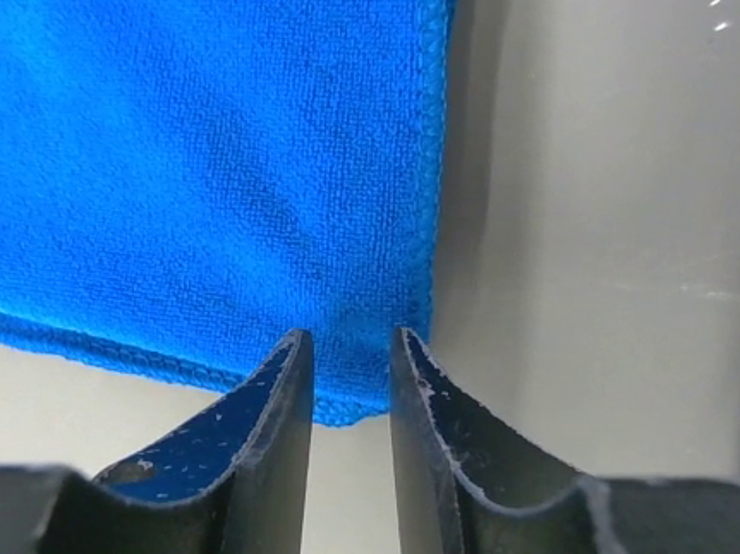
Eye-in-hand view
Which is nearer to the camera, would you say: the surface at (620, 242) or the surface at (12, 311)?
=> Closer: the surface at (620, 242)
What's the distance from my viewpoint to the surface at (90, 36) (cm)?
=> Close to 16.3 cm.
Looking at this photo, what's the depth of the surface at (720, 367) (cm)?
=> It's roughly 14.9 cm from the lens.
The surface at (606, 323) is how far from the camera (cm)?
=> About 15.4 cm.
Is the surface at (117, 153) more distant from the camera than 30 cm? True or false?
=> false
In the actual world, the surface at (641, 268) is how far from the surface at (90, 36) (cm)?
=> Estimated: 14.2 cm.
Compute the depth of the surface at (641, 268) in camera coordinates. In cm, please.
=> 14.9 cm, roughly.
